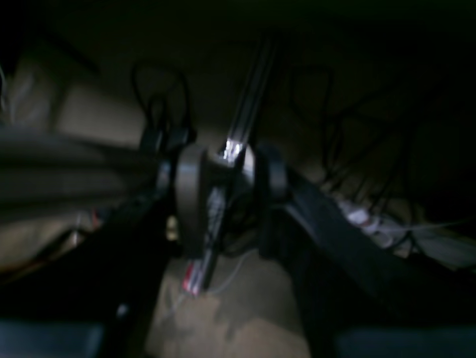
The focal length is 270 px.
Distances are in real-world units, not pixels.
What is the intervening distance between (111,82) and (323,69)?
0.604 meters

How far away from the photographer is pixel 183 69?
2.444ft

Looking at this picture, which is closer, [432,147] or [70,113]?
[432,147]

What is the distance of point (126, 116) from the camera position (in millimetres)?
801

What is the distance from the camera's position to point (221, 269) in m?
0.780

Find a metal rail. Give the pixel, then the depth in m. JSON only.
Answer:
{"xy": [251, 104], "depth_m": 0.675}

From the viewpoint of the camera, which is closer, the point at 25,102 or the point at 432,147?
the point at 432,147

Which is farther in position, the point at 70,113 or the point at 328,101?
the point at 70,113

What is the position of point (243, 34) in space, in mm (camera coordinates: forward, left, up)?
(696, -15, 367)

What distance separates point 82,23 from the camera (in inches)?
32.24

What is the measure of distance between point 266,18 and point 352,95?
0.280 m

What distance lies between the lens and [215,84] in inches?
28.50

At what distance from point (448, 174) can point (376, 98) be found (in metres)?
0.220

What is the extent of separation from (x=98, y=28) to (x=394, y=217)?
37.87 inches

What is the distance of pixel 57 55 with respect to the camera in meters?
0.847

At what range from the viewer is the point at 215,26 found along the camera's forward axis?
715mm

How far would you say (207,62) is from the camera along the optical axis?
72.6 cm

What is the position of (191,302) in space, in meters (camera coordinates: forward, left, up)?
(0.808, 0.139, -0.369)
